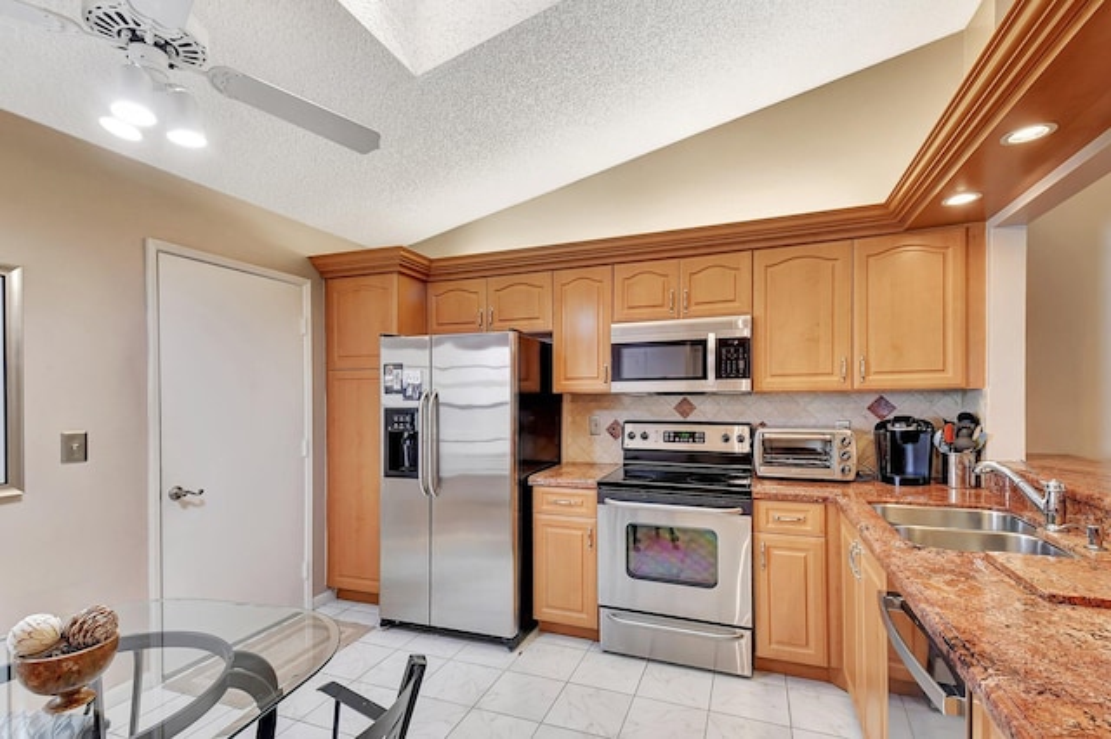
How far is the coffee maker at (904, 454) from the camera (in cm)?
252.3
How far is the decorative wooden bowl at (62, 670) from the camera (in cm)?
113.4
